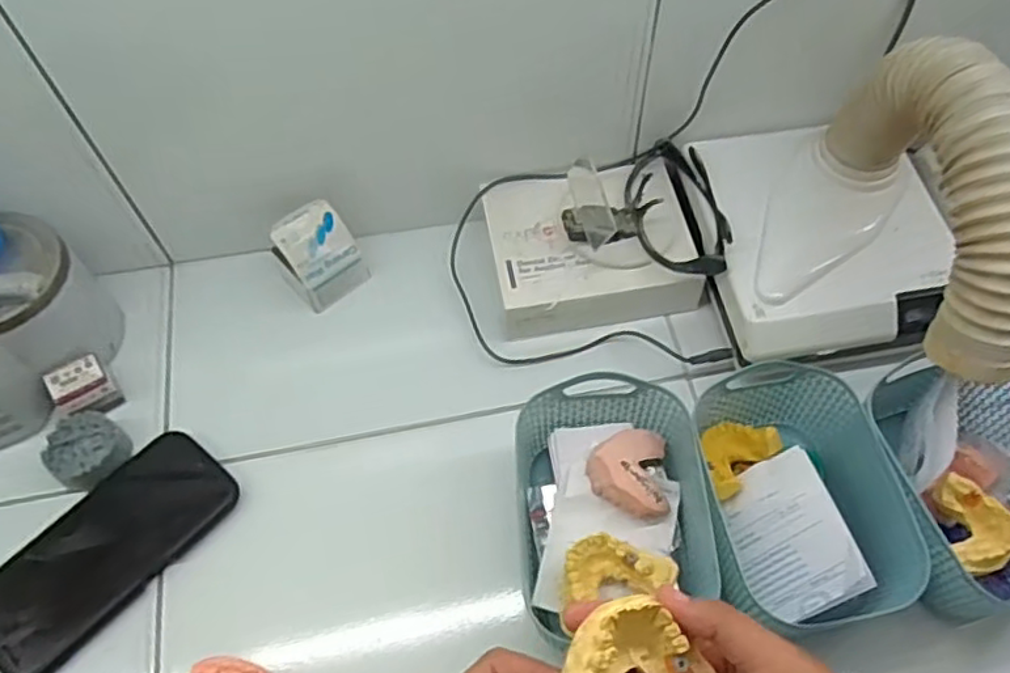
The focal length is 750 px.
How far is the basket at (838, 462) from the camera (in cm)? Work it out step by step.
Edge pixels: (787, 361), (831, 629)
Actual span ~ 18.2 cm
Apparent span = sqrt((831 - 787)**2 + (629 - 361)**2) = 272 px
Distance from the camera = focal length * actual span / apparent span = 750 * 18.2 / 272 = 50.2 cm
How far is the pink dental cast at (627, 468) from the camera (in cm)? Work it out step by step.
Edge pixels: (637, 428), (637, 518)
Actual span ~ 6.1 cm
Apparent span = 518 - 428 = 90 px
Distance from the camera = focal length * actual span / apparent span = 750 * 6.1 / 90 = 50.8 cm
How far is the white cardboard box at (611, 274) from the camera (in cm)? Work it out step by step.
Edge pixels: (493, 263), (690, 232)
Actual span ~ 16.3 cm
Apparent span = sqrt((690 - 493)**2 + (263 - 232)**2) = 199 px
Distance from the camera = focal length * actual span / apparent span = 750 * 16.3 / 199 = 61.4 cm
